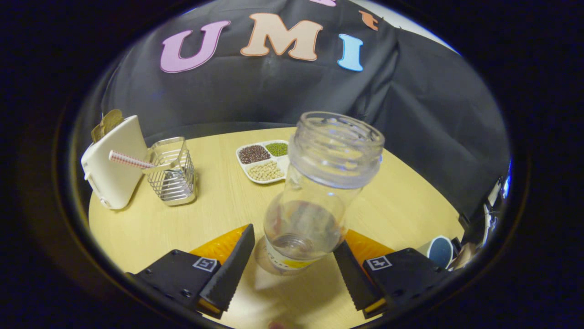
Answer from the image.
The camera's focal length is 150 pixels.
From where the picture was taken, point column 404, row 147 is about 80 cm away.
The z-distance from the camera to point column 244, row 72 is 42 cm.
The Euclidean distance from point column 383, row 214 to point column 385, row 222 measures 2 cm.
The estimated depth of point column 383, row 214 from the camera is 25 cm.
